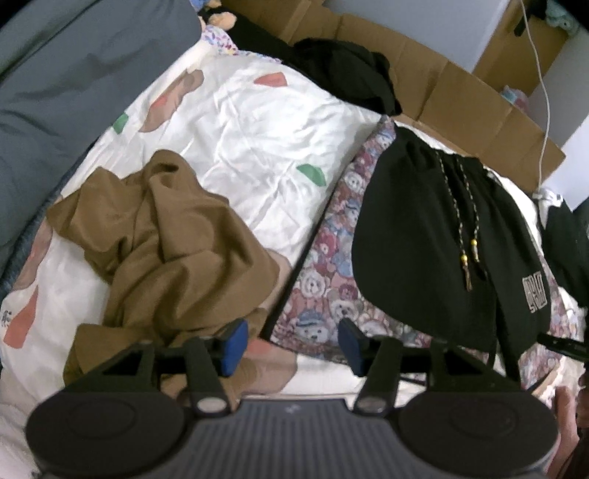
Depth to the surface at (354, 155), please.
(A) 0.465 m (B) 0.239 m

(A) 0.465 m

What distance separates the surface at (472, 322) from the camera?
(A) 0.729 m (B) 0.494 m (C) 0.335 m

(C) 0.335 m

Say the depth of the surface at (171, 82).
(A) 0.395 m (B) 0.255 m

(A) 0.395 m

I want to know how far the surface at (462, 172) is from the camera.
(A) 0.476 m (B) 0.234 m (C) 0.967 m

(A) 0.476 m

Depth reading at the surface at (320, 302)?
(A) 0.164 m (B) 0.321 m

(B) 0.321 m

